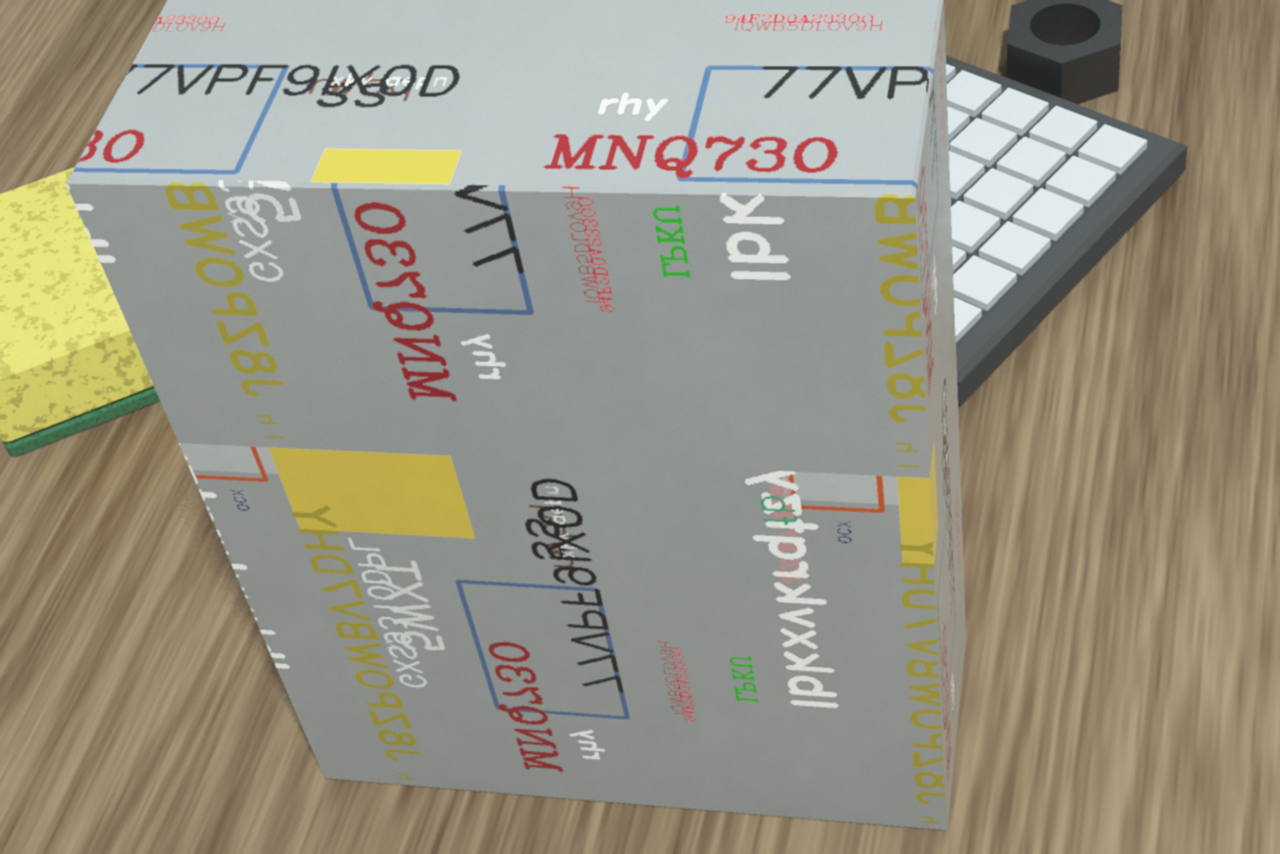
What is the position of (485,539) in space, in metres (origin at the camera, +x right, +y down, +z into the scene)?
(-0.036, 0.026, 0.478)

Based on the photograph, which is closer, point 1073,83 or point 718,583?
point 718,583

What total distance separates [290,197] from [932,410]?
139 mm

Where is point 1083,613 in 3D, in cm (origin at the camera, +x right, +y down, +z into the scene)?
(12.3, 5.2, 57.5)

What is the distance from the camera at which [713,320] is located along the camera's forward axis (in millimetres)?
412

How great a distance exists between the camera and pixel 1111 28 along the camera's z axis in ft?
2.36

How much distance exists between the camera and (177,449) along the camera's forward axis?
2.190 ft

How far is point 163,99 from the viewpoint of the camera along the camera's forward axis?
431mm

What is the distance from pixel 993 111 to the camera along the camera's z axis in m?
0.70

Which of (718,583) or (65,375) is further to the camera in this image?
(65,375)

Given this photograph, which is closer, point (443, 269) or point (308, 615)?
point (443, 269)

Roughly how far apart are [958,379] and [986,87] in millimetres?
135

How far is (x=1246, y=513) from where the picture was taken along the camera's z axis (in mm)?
591

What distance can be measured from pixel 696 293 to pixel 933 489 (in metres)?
0.08

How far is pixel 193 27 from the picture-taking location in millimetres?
447

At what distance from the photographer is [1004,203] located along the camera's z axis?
0.67m

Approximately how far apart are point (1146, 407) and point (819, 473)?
21.7 cm

